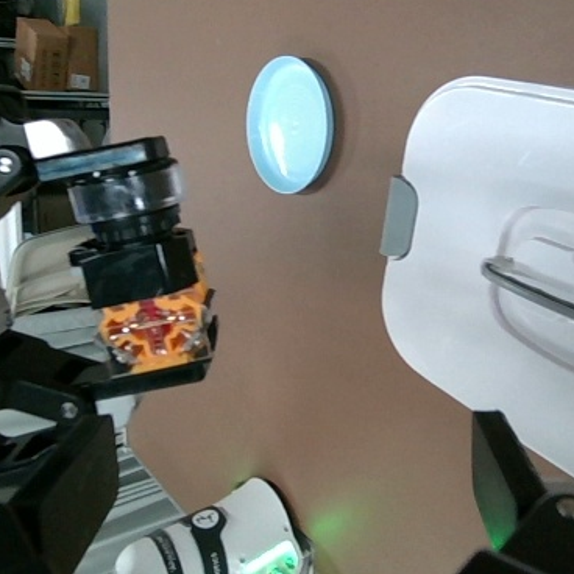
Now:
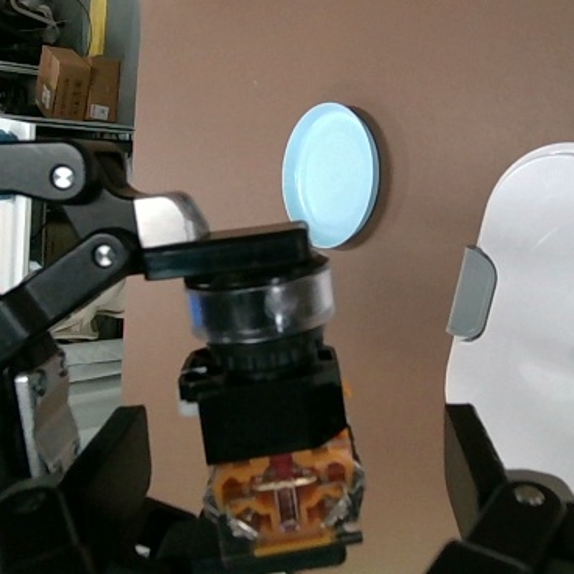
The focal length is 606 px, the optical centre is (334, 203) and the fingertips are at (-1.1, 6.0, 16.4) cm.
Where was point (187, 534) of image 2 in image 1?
[93, 372]
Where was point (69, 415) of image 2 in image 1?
[0, 295]
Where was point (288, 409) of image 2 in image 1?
[147, 266]
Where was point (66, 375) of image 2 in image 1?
out of view
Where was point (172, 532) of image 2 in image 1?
[84, 372]
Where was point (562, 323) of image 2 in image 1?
[471, 236]
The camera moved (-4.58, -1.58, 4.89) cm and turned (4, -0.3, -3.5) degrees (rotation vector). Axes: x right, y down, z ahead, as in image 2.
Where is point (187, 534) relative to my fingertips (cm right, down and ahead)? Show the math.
Same point in image 1: (93, 372)
Lens distortion: small
Corrected for the turn = (93, 372) rotated by (-4, 0.3, 3.5) degrees = (80, 403)
Disparity in y = 403 - 534 = -131 px
Pixels from centre = 403 - 203 = 200 px
Depth = (focal length * move down - pixels from centre * move ahead) / disparity = (606 * (-1.58) - 200 * 4.89) / (-131) = (-957.48 - 978) / (-131) = -1935.48 / (-131) = 14.8 cm
Right of the camera = (x - centre x) * depth / focal length = (187 - 334) * 14.8 / 606 = -3.6 cm
Down from the camera = (y - centre y) * depth / focal length = (534 - 203) * 14.8 / 606 = 8.1 cm
From the fingertips = (right, down, depth) - fingertips = (-3.6, 8.1, 14.8) - (-1.1, 6.0, 16.4) = (-2.5, 2.1, -1.6) cm
Would closing now pinch that exact spot? no
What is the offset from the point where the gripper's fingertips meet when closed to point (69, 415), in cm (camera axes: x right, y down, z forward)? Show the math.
Same point in image 1: (0, 295)
Lens distortion: small
Corrected for the turn = (0, 295) rotated by (-4, 0.3, 3.5) degrees = (-6, 318)
Disparity in y = 318 - 415 = -97 px
Pixels from centre = 318 - 203 = 115 px
Depth = (focal length * move down - pixels from centre * move ahead) / disparity = (606 * (-1.58) - 115 * 4.89) / (-97) = (-957.48 - 562.35) / (-97) = -1519.83 / (-97) = 15.7 cm
Right of the camera = (x - centre x) * depth / focal length = (69 - 334) * 15.7 / 606 = -6.9 cm
Down from the camera = (y - centre y) * depth / focal length = (415 - 203) * 15.7 / 606 = 5.5 cm
From the fingertips = (right, down, depth) - fingertips = (-6.9, 5.5, 15.7) - (-1.1, 6.0, 16.4) = (-5.8, -0.5, -0.7) cm
Would closing now pinch that exact spot? no
